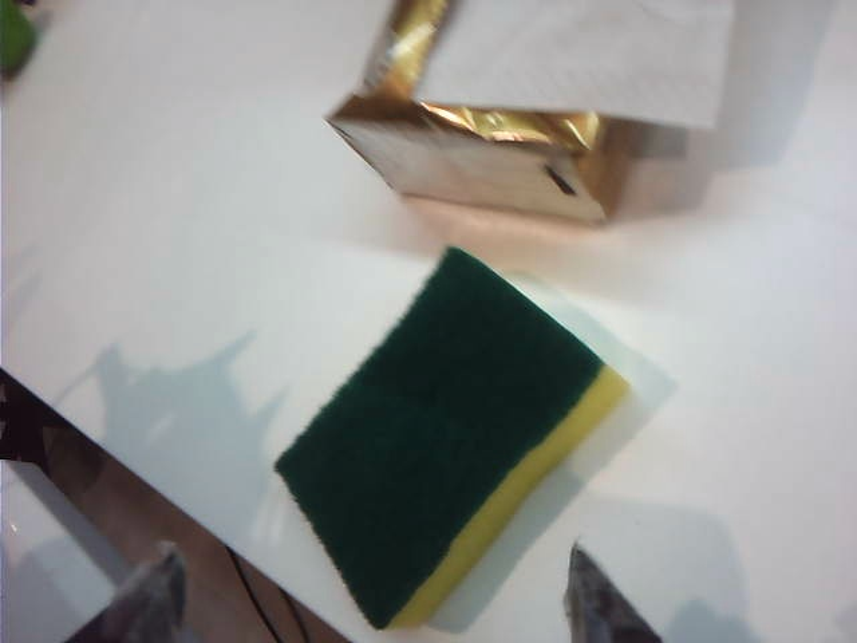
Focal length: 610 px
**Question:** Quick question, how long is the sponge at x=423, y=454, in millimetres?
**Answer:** 102 mm

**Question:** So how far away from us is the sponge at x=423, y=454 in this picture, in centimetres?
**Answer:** 18.9 cm

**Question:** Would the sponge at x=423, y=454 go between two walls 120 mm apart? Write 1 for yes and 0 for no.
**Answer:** 1

